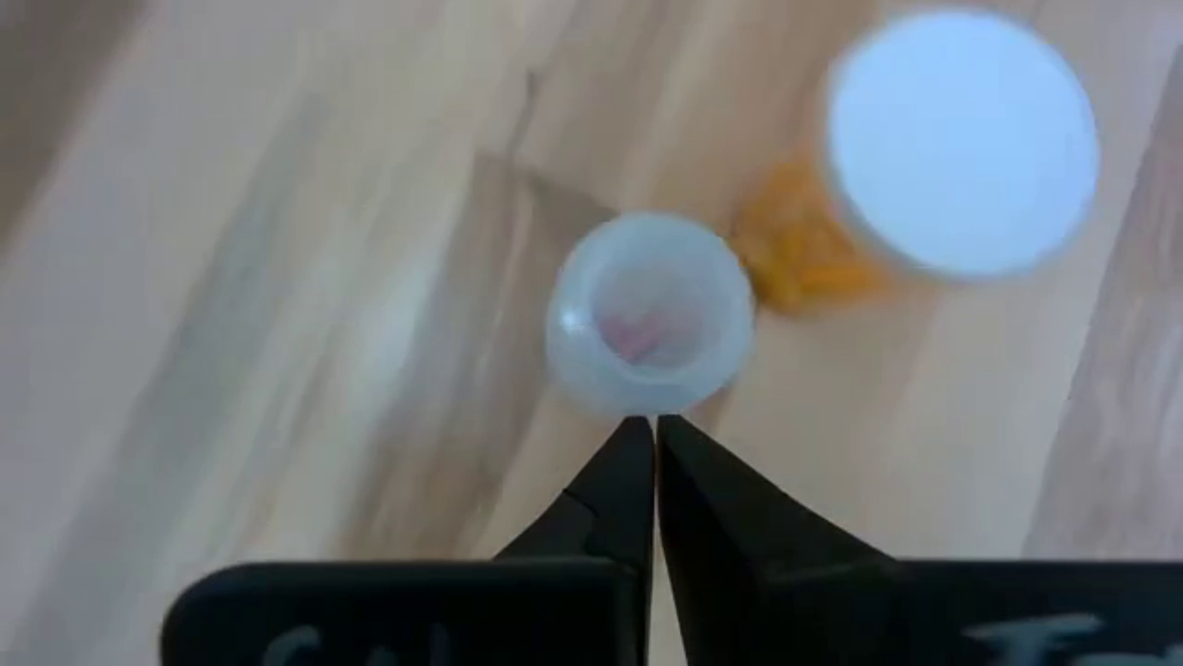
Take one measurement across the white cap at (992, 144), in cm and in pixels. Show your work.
Real size ≈ 4.5 cm
Edge pixels: (827, 144), (1097, 144)
Size in pixels = 1097 - 827 = 270 px
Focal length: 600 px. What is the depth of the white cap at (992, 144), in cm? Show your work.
Depth = focal length · real size / size in pixels = 600 · 4.5 / 270 = 10.0 cm
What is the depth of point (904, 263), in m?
0.093
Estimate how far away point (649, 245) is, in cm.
13.9
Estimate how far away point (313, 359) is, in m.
0.146
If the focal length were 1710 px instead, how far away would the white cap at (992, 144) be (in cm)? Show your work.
Depth = focal length · real size / size in pixels = 1710 · 4.5 / 270 = 28.5 cm
